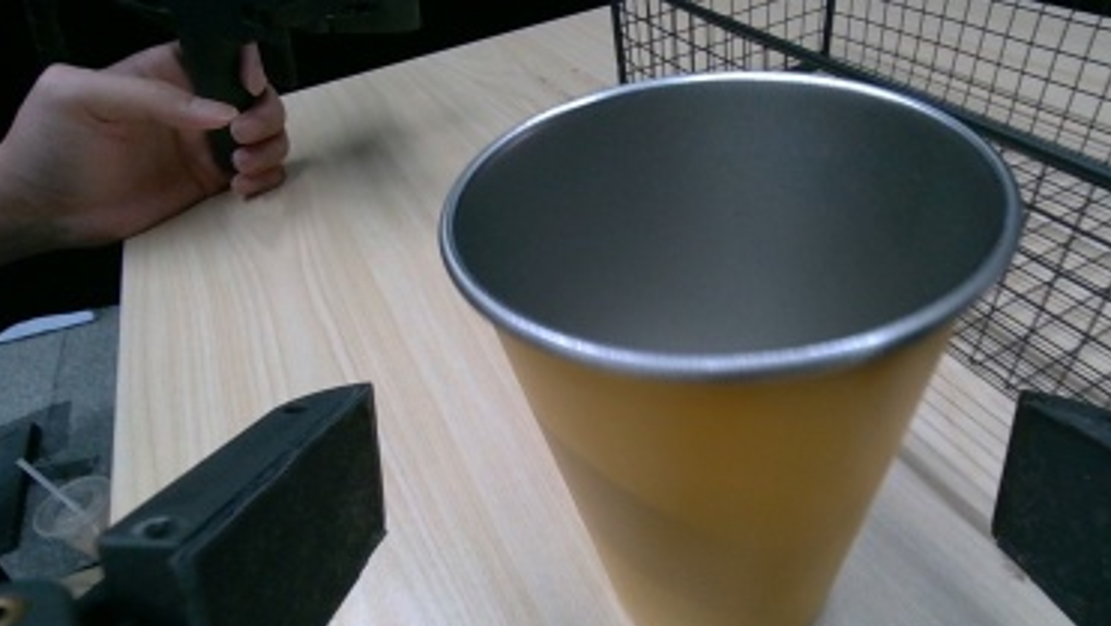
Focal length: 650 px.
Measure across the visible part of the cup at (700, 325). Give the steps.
Actual size ≈ 7.8 cm
Opposite edges: (453, 193), (902, 433)
Size in pixels = √((902 − 453)² + (433 − 193)²) = 509 px
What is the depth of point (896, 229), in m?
0.120
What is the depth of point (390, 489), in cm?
20.3
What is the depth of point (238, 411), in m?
0.235
